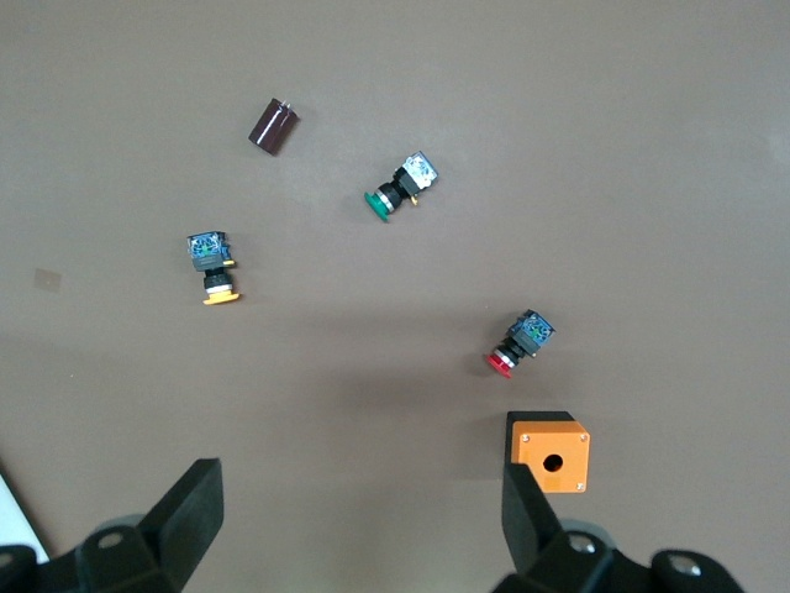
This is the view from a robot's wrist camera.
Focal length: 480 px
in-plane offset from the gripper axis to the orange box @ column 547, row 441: 0.18 m right, then 0.14 m down
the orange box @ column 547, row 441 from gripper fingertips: 0.41 m
